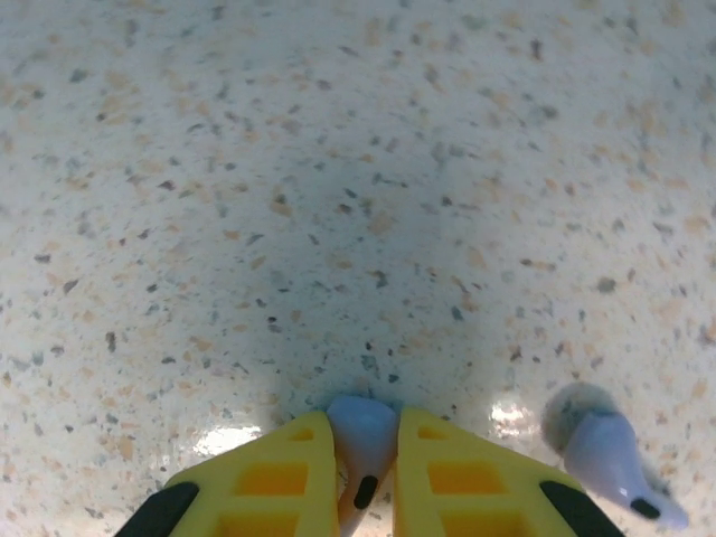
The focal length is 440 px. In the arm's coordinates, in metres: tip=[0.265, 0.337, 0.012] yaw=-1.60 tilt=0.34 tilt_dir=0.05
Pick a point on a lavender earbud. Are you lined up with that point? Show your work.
Lavender earbud: pixel (364, 430)
Spot straight below the gripper: (366, 435)
Gap right in the image ≈ 0.000 m
Gap up in the image ≈ 0.004 m
Image right, in the arm's axes = (cos(yaw), sin(yaw)) = (cos(-1.60), sin(-1.60)) = (-0.029, -1.000)
Image up, in the arm's axes = (-sin(yaw), cos(yaw)) = (1.000, -0.029)
Move = gap right × image right + gap up × image up = 0.000 × (-0.029, -1.000) + 0.004 × (1.000, -0.029) = (0.004, 0.000) m
New position = tip + move = (0.265, 0.337) + (0.004, 0.000) = (0.269, 0.337) m
Length of the move = √(0.004² + 0.000²) = 0.004 m
Lined up (within 0.02 m)? 0.004 < 0.02, so yes
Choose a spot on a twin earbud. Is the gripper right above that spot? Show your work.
Twin earbud: pixel (604, 449)
Spot straight below the gripper: (366, 435)
Gap right in the image ≈ 0.047 m
Gap up in the image ≈ 0.000 m
Image right, in the arm's axes = (cos(yaw), sin(yaw)) = (cos(-1.60), sin(-1.60)) = (-0.029, -1.000)
Image up, in the arm's axes = (-sin(yaw), cos(yaw)) = (1.000, -0.029)
Move = gap right × image right + gap up × image up = 0.047 × (-0.029, -1.000) + 0.000 × (1.000, -0.029) = (-0.001, -0.047) m
New position = tip + move = (0.265, 0.337) + (-0.001, -0.047) = (0.264, 0.290) m
Length of the move = √((-0.001)² + (-0.047)²) = 0.047 m
Lined up (within 0.02 m)? 0.047 ≥ 0.02, so no
